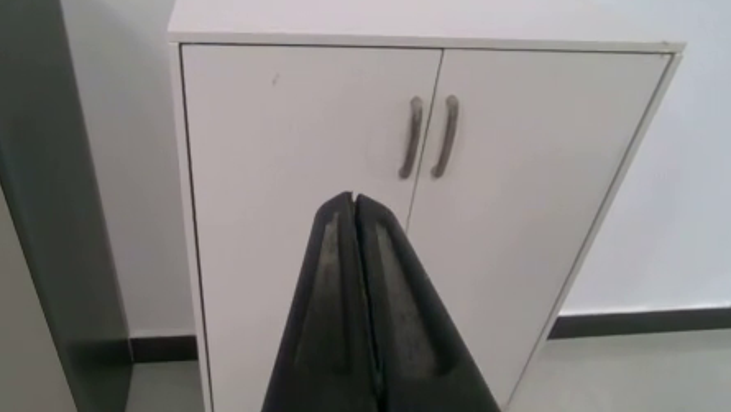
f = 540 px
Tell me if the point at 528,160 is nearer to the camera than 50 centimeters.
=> no
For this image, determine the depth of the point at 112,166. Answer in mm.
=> 882 millimeters
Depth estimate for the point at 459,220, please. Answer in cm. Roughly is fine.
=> 76 centimeters
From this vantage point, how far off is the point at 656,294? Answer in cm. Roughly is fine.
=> 144 centimeters
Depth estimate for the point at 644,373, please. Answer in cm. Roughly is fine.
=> 135 centimeters
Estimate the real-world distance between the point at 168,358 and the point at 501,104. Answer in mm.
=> 886 millimeters
